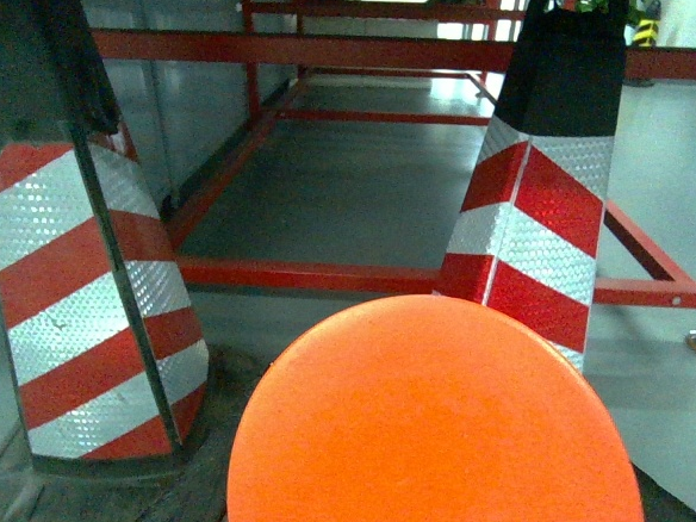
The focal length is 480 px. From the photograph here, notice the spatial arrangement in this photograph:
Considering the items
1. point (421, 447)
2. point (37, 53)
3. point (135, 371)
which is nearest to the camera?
point (421, 447)

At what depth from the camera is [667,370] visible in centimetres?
93.2

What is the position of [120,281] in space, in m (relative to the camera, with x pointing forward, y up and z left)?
(0.518, -0.023, 0.245)

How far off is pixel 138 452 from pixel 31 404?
13.8 centimetres

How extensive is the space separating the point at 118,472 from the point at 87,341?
200 mm

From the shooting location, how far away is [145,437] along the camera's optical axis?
1.966 ft

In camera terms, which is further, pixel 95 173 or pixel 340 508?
pixel 95 173

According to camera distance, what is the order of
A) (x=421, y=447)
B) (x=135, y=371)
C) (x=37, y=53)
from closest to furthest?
(x=421, y=447) → (x=37, y=53) → (x=135, y=371)

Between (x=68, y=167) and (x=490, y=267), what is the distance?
1.465 ft

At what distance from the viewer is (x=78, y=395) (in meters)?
0.566

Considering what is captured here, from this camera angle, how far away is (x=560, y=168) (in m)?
0.500

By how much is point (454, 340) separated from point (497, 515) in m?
0.023

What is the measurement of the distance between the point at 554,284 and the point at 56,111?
54.3 centimetres

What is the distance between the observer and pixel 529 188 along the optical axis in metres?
0.504

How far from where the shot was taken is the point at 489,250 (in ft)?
1.766

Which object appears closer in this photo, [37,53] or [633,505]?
[633,505]

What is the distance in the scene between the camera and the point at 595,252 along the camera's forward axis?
542 mm

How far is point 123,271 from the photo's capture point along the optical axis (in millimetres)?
516

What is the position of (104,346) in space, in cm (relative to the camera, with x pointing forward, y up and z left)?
(54.4, -9.7, 27.8)

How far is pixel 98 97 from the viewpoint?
484 mm

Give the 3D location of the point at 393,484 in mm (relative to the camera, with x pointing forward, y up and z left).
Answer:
(61, -29, -6)

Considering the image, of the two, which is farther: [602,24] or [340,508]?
[602,24]

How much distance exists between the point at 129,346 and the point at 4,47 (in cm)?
31.4
